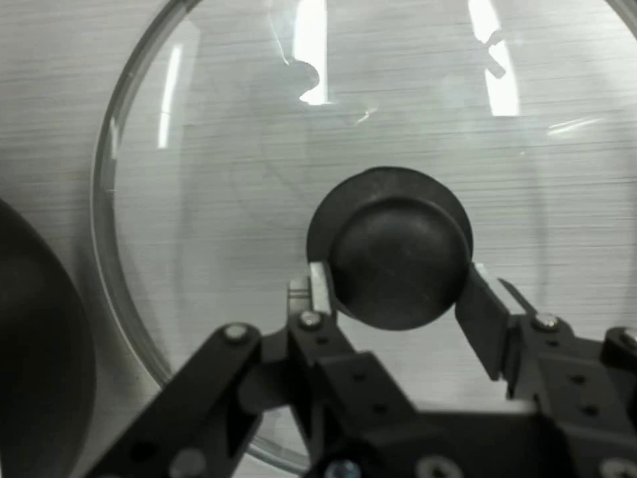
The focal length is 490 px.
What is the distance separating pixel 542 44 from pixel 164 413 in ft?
0.805

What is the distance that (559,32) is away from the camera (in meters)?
0.244

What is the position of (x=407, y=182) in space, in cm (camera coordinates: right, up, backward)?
(3.2, 2.0, -17.6)

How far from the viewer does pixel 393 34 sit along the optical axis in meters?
0.250

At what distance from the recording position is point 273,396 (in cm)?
11.7

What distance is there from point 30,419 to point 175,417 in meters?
0.155

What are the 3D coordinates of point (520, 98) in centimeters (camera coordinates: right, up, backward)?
(10.3, 7.2, -25.2)

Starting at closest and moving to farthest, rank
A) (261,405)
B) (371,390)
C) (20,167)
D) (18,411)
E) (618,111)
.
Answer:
1. (371,390)
2. (261,405)
3. (18,411)
4. (618,111)
5. (20,167)

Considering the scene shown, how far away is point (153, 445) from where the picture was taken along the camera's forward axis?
8.4 centimetres

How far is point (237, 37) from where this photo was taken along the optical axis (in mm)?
256

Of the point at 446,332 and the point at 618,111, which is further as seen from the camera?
the point at 446,332

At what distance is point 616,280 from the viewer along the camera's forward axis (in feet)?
0.878

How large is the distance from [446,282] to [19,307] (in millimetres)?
182

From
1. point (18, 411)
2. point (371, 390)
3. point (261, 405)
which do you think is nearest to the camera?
point (371, 390)

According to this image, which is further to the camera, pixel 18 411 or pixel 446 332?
pixel 446 332

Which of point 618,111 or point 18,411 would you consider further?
point 618,111

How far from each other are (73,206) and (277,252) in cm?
12.4

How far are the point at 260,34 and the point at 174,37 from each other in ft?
0.151

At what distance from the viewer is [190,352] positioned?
0.300 m

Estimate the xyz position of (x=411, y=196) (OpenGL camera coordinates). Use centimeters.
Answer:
(3.2, 1.5, -17.0)

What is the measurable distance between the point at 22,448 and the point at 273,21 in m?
0.230

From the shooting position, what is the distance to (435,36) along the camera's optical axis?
0.815ft

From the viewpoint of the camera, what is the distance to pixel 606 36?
0.795ft
